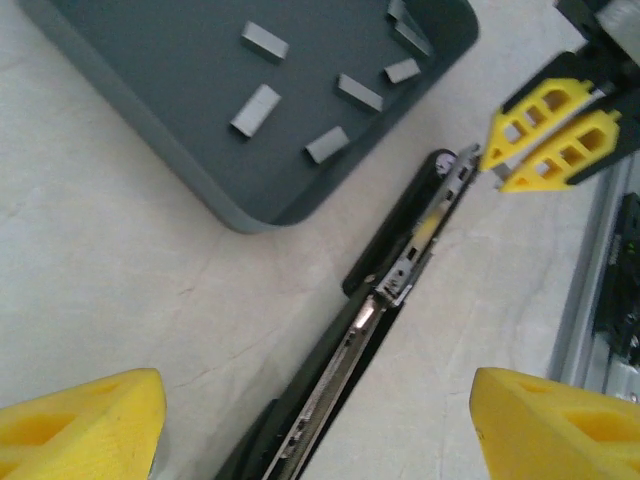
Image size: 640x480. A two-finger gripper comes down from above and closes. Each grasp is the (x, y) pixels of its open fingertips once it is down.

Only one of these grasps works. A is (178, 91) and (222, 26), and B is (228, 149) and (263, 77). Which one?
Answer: B

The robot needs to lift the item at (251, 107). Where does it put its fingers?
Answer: [[228, 94], [276, 135]]

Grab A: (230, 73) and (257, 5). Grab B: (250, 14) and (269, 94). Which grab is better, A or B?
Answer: A

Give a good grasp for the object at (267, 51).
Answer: [[253, 69], [268, 28]]

